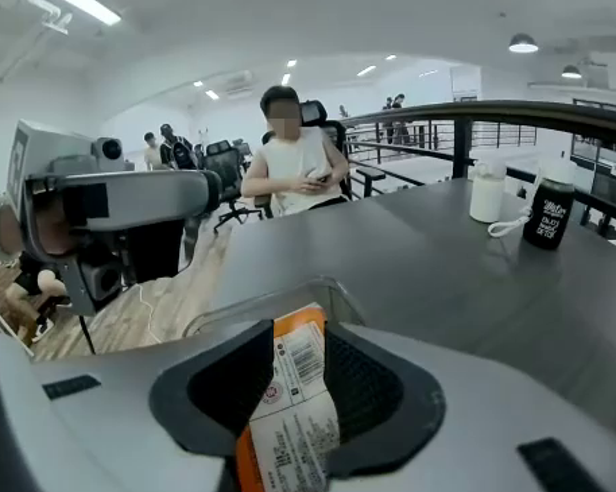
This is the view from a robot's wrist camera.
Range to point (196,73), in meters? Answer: 2.364 m.
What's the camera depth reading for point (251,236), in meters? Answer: 0.476 m.
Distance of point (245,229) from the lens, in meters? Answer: 0.517 m.
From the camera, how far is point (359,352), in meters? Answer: 0.084 m.
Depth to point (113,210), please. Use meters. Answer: 0.082 m.
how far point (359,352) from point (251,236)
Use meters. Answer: 0.428 m.
